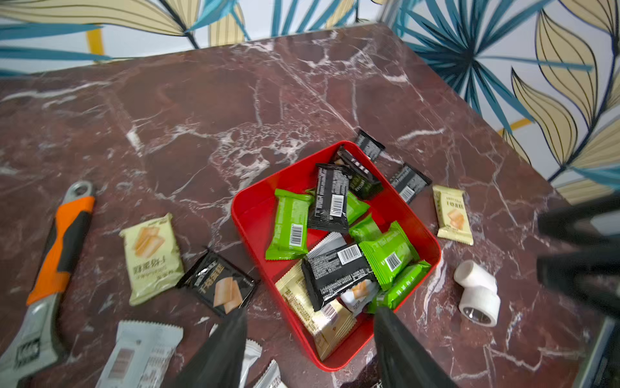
From the viewpoint, the white pipe elbow at <478, 292> is farther than the orange-handled wrench at <60, 242> by approximately 5.1 centimeters.
From the viewpoint, the surface at <418, 51> is farther than the surface at <550, 309> by approximately 29.6 centimeters.
From the viewpoint, the surface at <242, 174> is farther than the surface at <367, 302> by approximately 6.0 centimeters.
Checking the surface at <75, 278> against the surface at <53, 367>, the farther from the camera turns out to be the surface at <75, 278>.
The range from the camera to the red storage box at <250, 215> is 28.4 centimeters.
Measured point to point, the red storage box at <250, 215> and the orange-handled wrench at <60, 242> are 18.7 centimeters apart.
The range from the camera to the surface at <129, 158> is 28.8 centimeters.
As the crow flies, the surface at <129, 158> to the white pipe elbow at <478, 292> is 47.6 centimeters.
